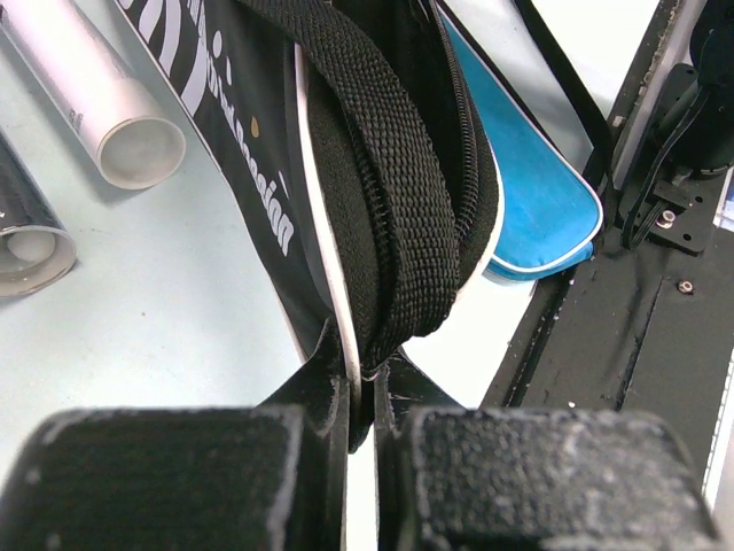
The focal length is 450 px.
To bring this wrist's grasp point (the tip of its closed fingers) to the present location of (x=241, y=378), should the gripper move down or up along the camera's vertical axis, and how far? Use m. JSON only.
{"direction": "down", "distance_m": 0.049}

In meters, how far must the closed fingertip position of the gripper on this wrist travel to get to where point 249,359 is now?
0.182

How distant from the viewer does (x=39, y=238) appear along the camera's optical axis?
0.986 feet

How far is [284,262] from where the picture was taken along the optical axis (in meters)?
0.157

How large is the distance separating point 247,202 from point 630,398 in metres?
0.278

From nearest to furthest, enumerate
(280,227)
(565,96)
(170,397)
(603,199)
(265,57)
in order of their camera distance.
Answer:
1. (265,57)
2. (280,227)
3. (170,397)
4. (603,199)
5. (565,96)

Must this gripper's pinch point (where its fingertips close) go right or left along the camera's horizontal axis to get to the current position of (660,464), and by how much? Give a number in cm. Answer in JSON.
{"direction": "right", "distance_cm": 2.3}

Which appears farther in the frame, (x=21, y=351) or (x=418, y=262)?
(x=21, y=351)

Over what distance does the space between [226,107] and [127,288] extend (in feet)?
0.683

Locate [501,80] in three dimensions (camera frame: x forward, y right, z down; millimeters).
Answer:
(399, 117, -177)

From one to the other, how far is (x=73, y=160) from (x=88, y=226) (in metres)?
0.068

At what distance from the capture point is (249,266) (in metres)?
0.335

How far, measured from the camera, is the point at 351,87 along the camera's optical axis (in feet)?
0.327

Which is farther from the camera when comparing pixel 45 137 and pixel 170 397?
pixel 45 137

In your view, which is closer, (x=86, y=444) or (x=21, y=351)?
(x=86, y=444)

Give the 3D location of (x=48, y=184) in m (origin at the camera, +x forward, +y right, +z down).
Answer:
(0.359, -0.261, -0.077)

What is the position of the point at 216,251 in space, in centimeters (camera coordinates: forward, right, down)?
(34.0, -11.7, -2.1)

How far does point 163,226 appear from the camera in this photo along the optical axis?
34.7 cm

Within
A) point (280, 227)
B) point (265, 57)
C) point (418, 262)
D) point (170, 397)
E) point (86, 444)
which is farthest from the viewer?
point (170, 397)

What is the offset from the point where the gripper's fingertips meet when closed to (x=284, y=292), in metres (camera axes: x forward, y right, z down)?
(0.015, -0.030, -0.013)

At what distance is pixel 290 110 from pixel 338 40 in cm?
2.0

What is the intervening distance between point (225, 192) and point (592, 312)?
29.7cm

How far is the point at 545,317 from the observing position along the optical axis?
0.330 m

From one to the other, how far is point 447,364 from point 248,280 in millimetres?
157

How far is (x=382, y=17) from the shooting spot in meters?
0.136

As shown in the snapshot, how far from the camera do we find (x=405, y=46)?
0.138 metres

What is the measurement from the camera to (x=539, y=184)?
1.145 ft
